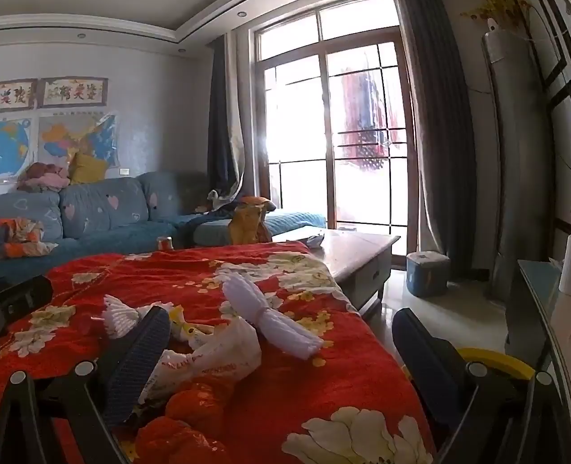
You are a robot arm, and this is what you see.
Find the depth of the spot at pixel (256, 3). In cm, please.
The camera is 208.6 cm from the spot at pixel (256, 3).

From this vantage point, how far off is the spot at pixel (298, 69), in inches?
It's about 101.1 in away.

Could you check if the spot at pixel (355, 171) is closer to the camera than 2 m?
no

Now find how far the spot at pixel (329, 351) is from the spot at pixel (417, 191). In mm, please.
It's about 2144 mm.

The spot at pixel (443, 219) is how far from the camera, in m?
The camera is 1.722 m from the spot at pixel (443, 219).

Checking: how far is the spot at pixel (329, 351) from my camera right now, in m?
It's about 0.318 m away.

